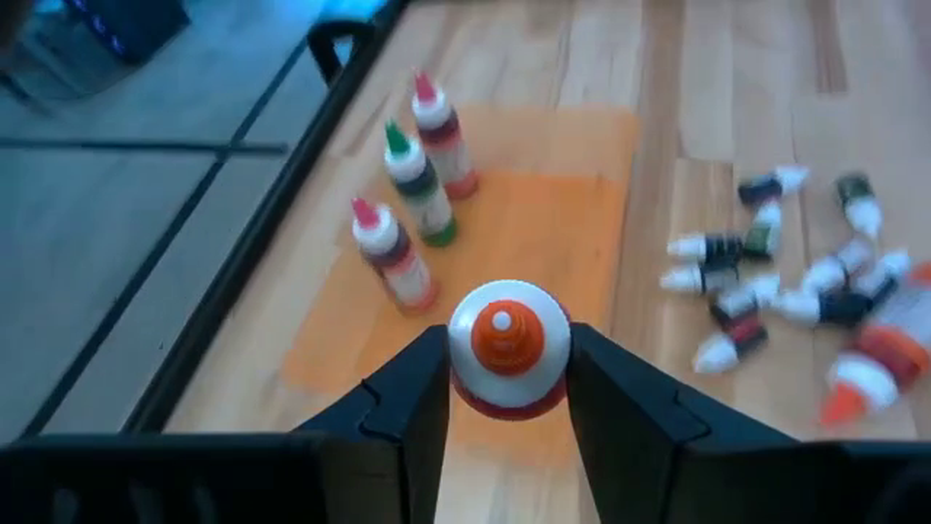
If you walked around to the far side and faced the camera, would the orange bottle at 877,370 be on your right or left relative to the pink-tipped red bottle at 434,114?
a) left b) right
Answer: a) left
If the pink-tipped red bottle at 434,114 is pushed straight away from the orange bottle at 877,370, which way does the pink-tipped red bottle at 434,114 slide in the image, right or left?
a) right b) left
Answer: b) left
